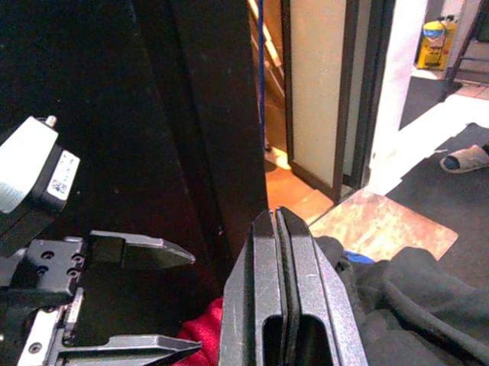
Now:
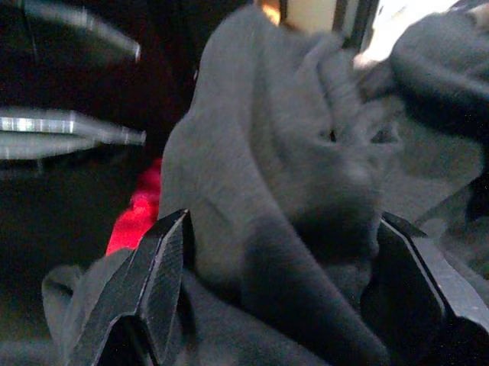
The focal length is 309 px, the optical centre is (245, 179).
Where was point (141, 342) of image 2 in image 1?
on the gripper
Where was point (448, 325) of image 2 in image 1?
on the gripper
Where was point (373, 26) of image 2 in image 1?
[369, 166]
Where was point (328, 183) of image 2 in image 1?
out of view
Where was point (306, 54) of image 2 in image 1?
hidden
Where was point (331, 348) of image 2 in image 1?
out of view
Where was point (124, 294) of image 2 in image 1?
on the gripper
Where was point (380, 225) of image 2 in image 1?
out of view
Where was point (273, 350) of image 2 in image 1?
out of view
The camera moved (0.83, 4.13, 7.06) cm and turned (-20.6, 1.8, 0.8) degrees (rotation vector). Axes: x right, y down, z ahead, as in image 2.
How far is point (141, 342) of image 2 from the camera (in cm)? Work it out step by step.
Same point in image 1: it moves with the camera, so can't triangulate
Depth by eye: about 6.7 cm
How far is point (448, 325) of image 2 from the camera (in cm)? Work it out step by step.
Same point in image 1: it moves with the camera, so can't triangulate
Depth by eye: about 6.6 cm
